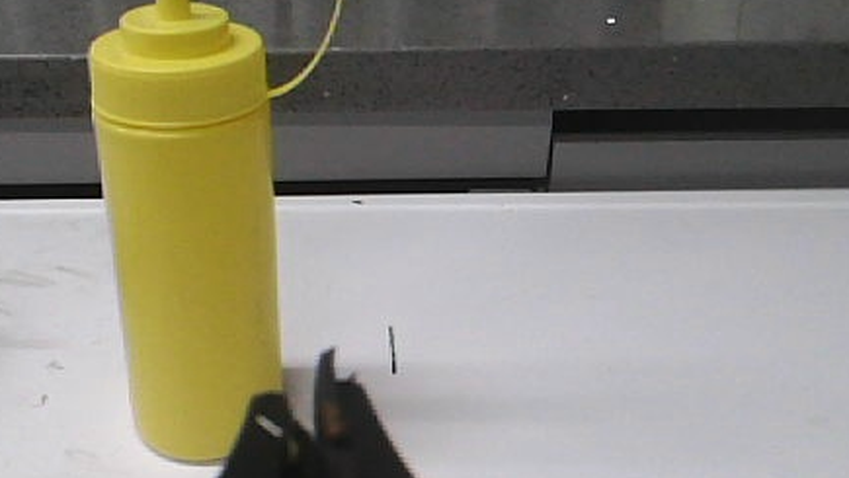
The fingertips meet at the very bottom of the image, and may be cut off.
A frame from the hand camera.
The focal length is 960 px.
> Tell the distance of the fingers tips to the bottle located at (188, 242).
About 8.8 inches from the bottle located at (188, 242).
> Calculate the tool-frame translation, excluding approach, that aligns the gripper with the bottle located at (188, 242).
Move the gripper 1.6 inches to the left and 2.4 inches down.
